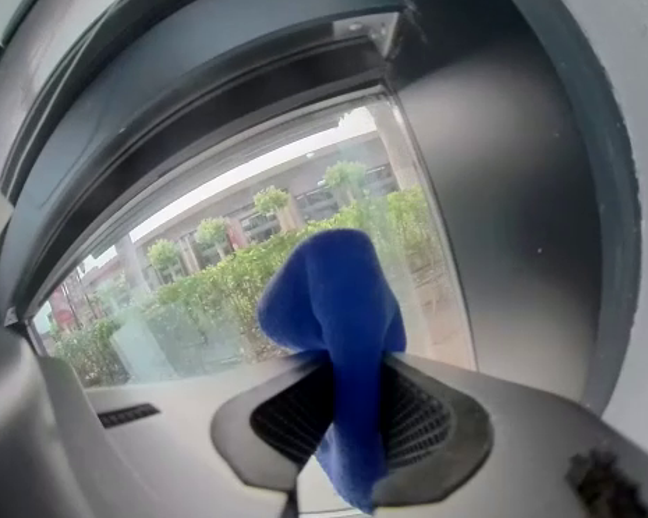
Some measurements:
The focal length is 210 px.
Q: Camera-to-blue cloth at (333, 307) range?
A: That's 9.5 centimetres.
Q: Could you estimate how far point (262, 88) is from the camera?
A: Depth: 10.8 centimetres.
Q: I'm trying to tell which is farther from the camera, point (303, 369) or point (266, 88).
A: Point (266, 88) is the more distant one.
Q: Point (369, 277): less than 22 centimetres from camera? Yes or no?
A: Yes.
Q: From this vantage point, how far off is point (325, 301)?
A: Its depth is about 9.7 centimetres.
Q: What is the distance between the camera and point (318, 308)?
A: Estimated at 9.8 centimetres.
